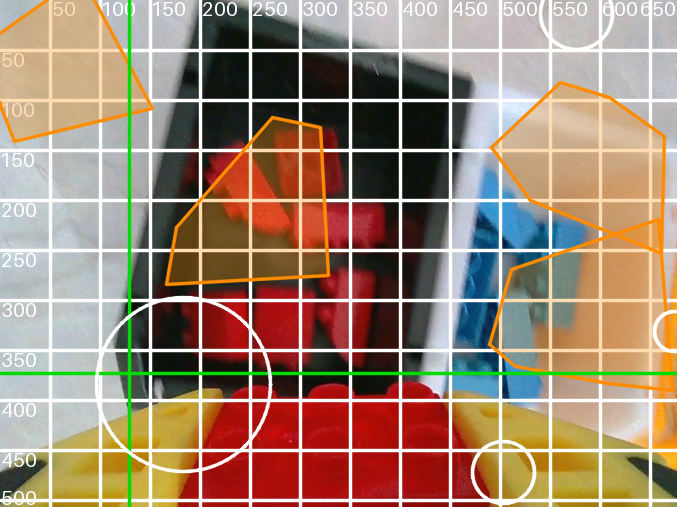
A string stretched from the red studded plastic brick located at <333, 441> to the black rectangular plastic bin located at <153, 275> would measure 11.5 cm.
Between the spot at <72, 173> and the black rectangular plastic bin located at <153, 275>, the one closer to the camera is the black rectangular plastic bin located at <153, 275>.
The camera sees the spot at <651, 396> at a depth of 20.2 cm.
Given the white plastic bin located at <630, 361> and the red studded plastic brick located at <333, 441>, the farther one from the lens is the white plastic bin.
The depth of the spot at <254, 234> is 23.9 cm.
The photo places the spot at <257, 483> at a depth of 6.2 cm.
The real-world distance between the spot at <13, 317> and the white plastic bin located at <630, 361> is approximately 31.5 cm.
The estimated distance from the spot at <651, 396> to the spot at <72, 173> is 31.3 cm.
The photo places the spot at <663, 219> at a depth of 21.0 cm.
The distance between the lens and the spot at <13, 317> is 21.4 cm.
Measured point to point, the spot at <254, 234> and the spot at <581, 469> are 19.8 cm apart.
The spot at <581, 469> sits 6.6 cm from the camera.
